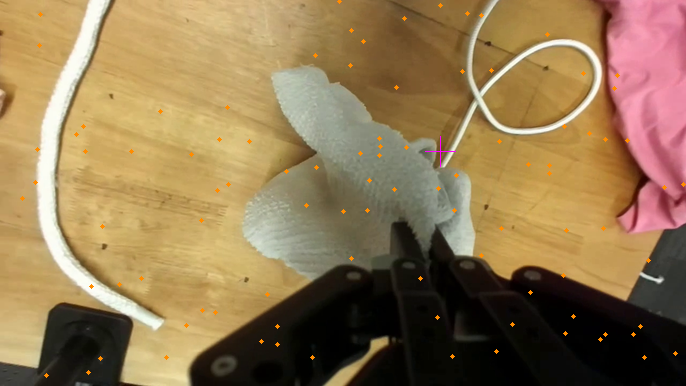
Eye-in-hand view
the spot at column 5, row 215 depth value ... 362 mm
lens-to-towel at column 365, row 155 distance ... 181 mm
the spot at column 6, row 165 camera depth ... 352 mm
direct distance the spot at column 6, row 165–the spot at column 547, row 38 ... 522 mm
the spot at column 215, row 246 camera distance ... 398 mm
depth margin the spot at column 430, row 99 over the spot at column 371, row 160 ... 212 mm
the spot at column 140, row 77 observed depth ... 349 mm
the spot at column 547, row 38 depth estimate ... 391 mm
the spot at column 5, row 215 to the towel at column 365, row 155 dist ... 371 mm
